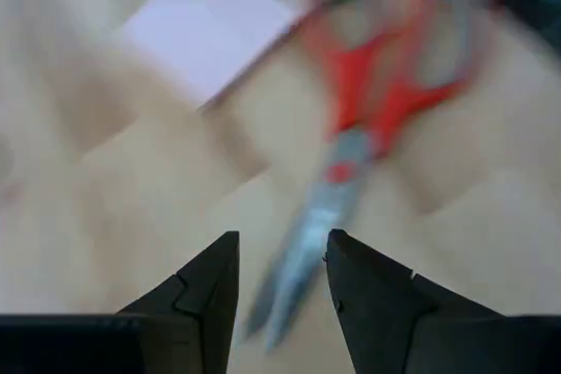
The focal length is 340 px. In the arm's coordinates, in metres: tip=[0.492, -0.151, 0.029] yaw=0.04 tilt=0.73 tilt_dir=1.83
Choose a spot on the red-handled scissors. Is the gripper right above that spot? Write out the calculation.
Red-handled scissors: at (365, 129)
Spot straight below the gripper: (299, 265)
Gap right in the picture ≈ 0.035 m
Gap up in the picture ≈ 0.064 m
Picture right, in the arm's axes = (cos(yaw), sin(yaw)) = (cos(0.04), sin(0.04)) = (0.999, 0.040)
Picture up, in the arm's axes = (-sin(yaw), cos(yaw)) = (-0.040, 0.999)
Move = gap right × picture right + gap up × picture up = 0.035 × (0.999, 0.040) + 0.064 × (-0.040, 0.999) = (0.032, 0.065) m
New position = tip + move = (0.492, -0.151) + (0.032, 0.065) = (0.524, -0.086) m
Distance to move = √(0.032² + 0.065²) = 0.072 m
Lined up (within 0.02 m)? 0.072 ≥ 0.02, so no
